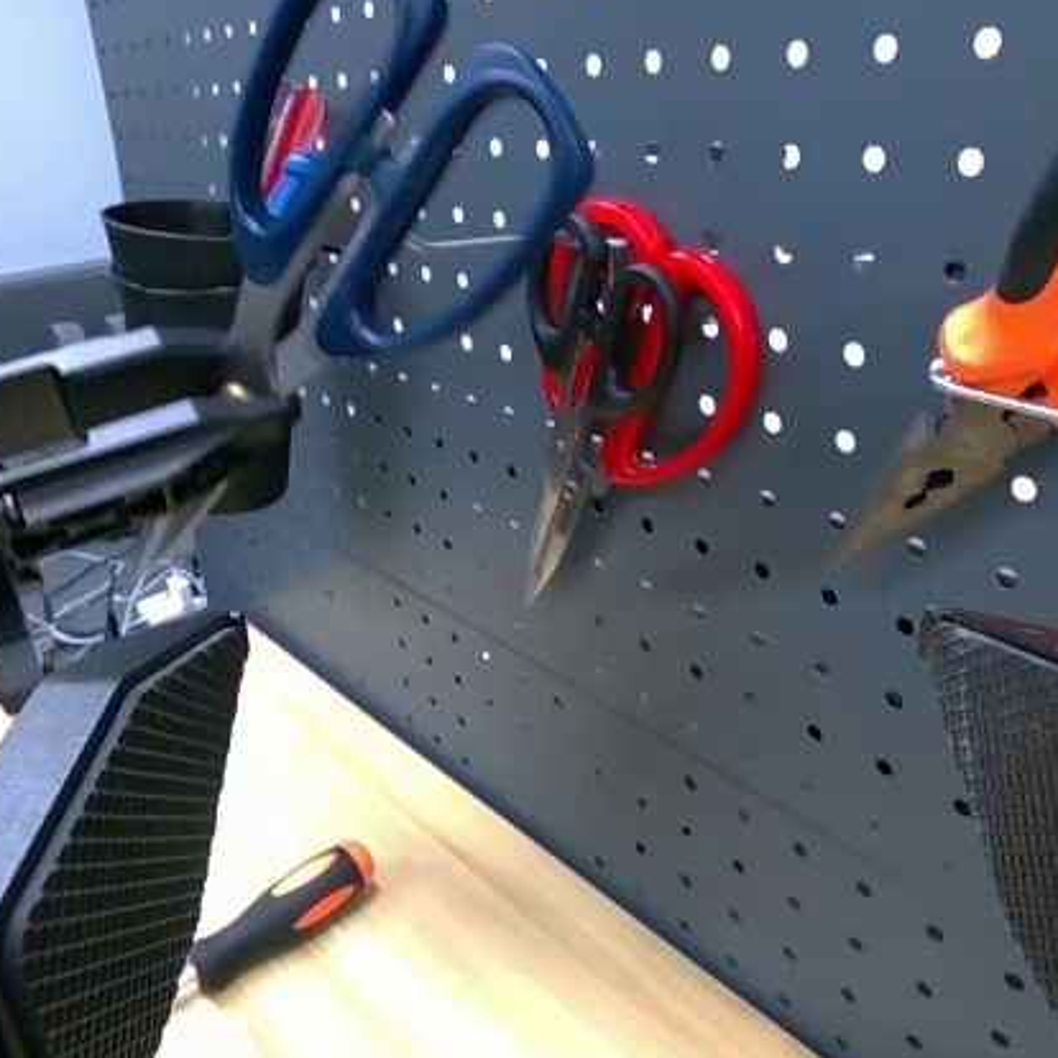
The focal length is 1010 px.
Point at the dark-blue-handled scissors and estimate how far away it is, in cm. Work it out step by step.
Location: (279, 244)
Edges: (246, 89), (493, 300)
Size in the image = sqrt((493 - 246)^2 + (300 - 89)^2) = 325 px
Physical size: about 6.8 cm
Depth = focal length * physical size / size in the image = 1010 * 6.8 / 325 = 21.1 cm
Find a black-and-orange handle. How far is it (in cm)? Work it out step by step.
Location: (325, 882)
Edges: (196, 973), (370, 856)
Size in the image = sqrt((370 - 196)^2 + (973 - 856)^2) = 210 px
Physical size: about 8.5 cm
Depth = focal length * physical size / size in the image = 1010 * 8.5 / 210 = 40.9 cm
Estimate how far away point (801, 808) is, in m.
0.33
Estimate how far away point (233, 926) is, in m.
0.42
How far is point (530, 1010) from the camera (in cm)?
38.8
